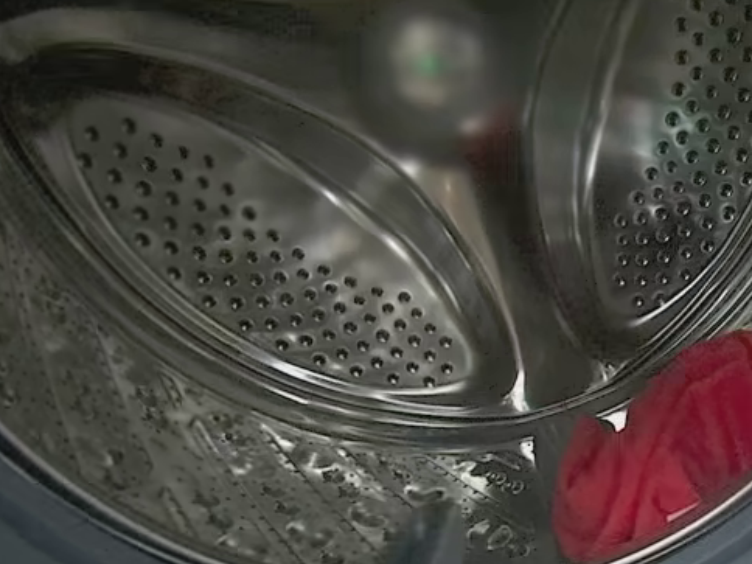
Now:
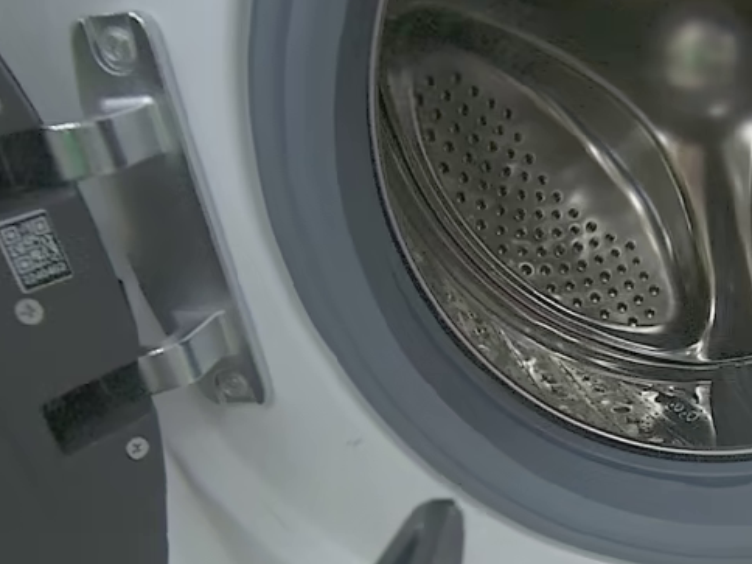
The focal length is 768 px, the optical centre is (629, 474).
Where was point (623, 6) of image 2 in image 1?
[316, 13]
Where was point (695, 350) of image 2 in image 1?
[511, 399]
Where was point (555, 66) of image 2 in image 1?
[249, 97]
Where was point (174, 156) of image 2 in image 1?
out of view
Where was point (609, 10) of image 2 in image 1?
[302, 18]
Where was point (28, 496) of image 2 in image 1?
out of view
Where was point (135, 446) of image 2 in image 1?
out of view
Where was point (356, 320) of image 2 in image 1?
out of view
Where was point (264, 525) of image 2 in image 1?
out of view
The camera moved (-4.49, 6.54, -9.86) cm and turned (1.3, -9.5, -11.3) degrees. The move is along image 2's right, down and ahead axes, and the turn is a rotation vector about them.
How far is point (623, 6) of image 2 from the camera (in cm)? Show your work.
Match in image 1: (316, 13)
Lens distortion: too large to triangulate
Depth: about 55.3 cm
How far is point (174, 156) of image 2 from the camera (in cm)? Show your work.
Match in image 1: out of view, so can't triangulate
Depth: about 26.1 cm
